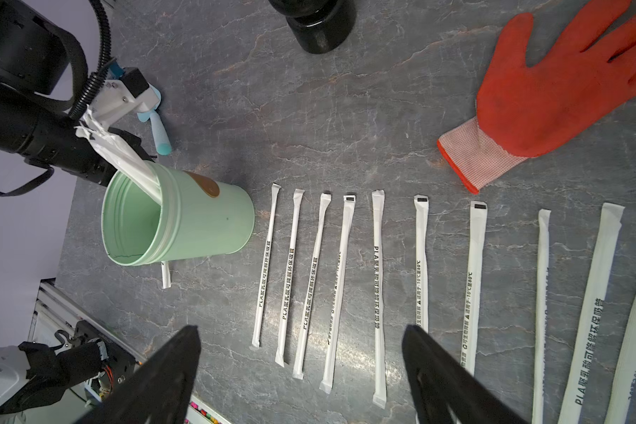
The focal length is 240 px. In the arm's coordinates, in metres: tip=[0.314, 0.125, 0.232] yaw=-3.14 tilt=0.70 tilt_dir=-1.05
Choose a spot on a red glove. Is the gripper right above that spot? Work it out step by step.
Red glove: at (544, 95)
Where the gripper would land: (368, 273)
Gap right in the image ≈ 0.173 m
Gap up in the image ≈ 0.170 m
Image right, in the arm's axes = (cos(yaw), sin(yaw)) = (cos(-3.14), sin(-3.14)) = (-1.000, -0.002)
Image up, in the arm's axes = (-sin(yaw), cos(yaw)) = (0.002, -1.000)
Move = gap right * image right + gap up * image up = 0.173 * (-1.000, -0.002) + 0.170 * (0.002, -1.000) = (-0.173, -0.170) m
New position = tip + move = (0.314, 0.125) + (-0.173, -0.170) = (0.141, -0.045) m
Distance to move = sqrt((-0.173)^2 + (-0.170)^2) = 0.243 m
Lined up (within 0.02 m)? 0.243 >= 0.02, so no
